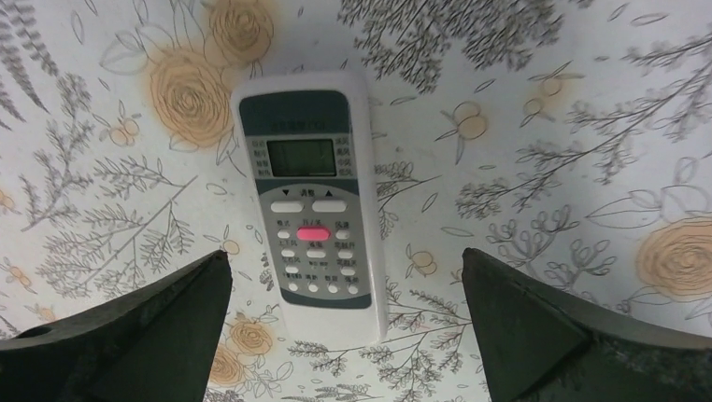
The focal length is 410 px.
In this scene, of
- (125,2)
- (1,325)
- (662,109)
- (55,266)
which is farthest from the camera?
(1,325)

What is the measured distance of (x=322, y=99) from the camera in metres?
0.148

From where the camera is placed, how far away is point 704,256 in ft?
0.530

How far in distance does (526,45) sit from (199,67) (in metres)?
0.129

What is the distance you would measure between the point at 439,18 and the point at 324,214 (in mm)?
87

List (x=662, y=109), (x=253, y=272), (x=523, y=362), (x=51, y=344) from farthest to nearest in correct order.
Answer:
(x=253, y=272)
(x=662, y=109)
(x=523, y=362)
(x=51, y=344)

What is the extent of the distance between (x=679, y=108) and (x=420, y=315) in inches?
5.37

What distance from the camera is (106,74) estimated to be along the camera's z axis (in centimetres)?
18.2

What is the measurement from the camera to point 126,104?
18.7 cm

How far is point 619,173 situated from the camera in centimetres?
15.5

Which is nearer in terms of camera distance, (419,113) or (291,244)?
(419,113)

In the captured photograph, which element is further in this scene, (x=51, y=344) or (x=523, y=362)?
(x=523, y=362)

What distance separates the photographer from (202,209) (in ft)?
0.671

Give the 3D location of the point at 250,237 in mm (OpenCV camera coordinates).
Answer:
(-54, 19, 206)

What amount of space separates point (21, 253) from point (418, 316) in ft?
0.824

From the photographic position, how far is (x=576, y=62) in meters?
0.142

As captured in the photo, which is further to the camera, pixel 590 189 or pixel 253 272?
pixel 253 272

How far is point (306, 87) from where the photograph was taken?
0.486 ft

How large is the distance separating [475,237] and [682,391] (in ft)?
0.418

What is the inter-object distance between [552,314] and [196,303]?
0.303 ft

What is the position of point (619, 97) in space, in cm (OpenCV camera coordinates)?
(9.3, -3.6, 14.4)

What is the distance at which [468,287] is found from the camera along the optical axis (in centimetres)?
14.3

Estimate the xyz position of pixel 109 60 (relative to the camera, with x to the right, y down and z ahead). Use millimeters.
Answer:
(-110, -63, 179)
